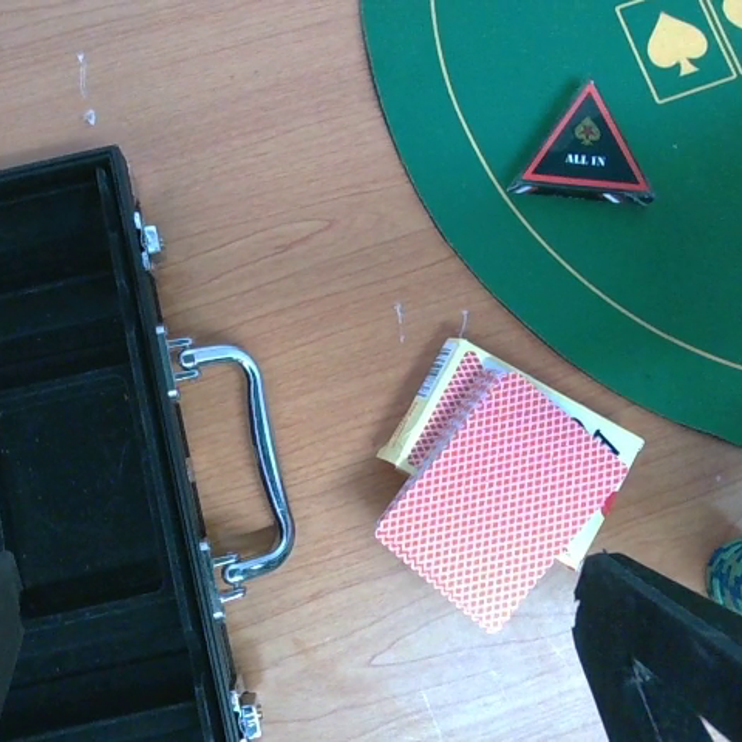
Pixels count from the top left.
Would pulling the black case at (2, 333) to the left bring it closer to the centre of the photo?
No.
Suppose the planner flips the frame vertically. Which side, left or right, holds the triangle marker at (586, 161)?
Right.
